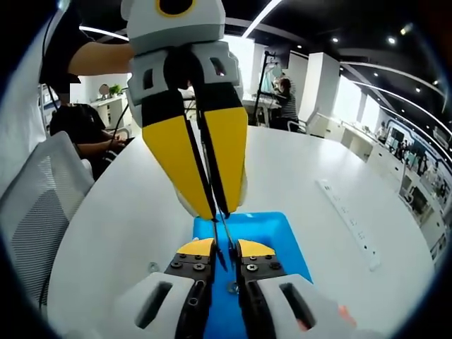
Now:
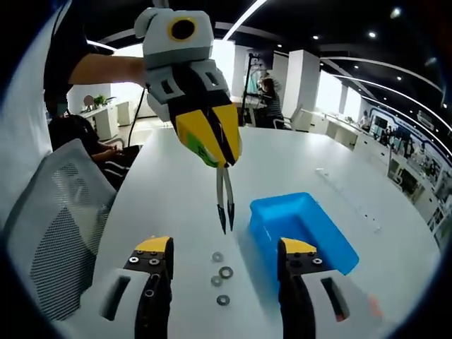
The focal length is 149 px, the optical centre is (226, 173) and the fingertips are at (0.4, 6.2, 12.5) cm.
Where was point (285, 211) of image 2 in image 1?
[258, 231]
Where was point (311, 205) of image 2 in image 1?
[285, 229]
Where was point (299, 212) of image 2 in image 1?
[272, 236]
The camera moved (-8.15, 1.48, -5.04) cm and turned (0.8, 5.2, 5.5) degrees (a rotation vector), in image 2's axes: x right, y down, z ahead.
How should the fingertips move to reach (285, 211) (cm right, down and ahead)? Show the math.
Match in image 1: (258, 231)
Lens distortion: too large to triangulate
Depth: about 25.3 cm
Right of the camera: about 10.8 cm
Down from the camera: about 7.1 cm
From the fingertips = (right, down, depth) - fingertips = (10.8, 7.1, 25.3) - (0.4, 6.2, 12.5) = (10.4, 0.9, 12.8) cm
Between the fingers? no
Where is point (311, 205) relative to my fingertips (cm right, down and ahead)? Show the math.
Match in image 1: (285, 229)
Lens distortion: too large to triangulate
Depth: about 23.3 cm
Right of the camera: about 15.3 cm
Down from the camera: about 5.8 cm
From the fingertips = (right, down, depth) - fingertips = (15.3, 5.8, 23.3) - (0.4, 6.2, 12.5) = (14.9, -0.4, 10.8) cm
Between the fingers? no
